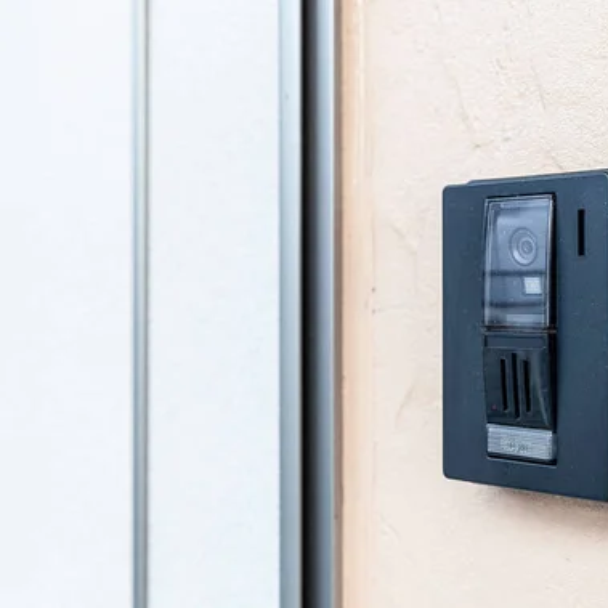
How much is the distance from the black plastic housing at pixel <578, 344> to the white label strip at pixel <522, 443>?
52 mm
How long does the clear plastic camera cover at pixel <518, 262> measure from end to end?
53 mm
